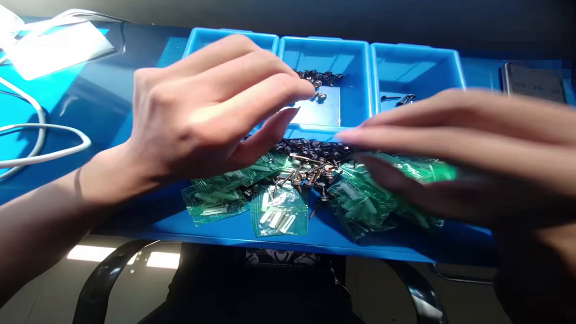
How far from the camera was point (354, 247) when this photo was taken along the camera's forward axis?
175 millimetres

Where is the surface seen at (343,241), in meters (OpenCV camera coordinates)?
(0.056, 0.109, 0.173)

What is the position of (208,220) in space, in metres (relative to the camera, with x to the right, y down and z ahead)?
(-0.083, 0.081, 0.150)

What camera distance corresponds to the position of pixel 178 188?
5.55 inches

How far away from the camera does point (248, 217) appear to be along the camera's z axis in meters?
0.158

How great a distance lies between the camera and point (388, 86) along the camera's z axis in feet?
0.803

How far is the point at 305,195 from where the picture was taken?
176 millimetres

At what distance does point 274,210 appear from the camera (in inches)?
6.41

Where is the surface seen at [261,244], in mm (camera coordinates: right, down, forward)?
(-29, 114, 159)

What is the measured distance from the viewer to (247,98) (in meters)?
0.062

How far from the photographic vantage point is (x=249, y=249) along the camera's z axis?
259 mm

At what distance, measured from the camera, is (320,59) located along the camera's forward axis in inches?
7.54
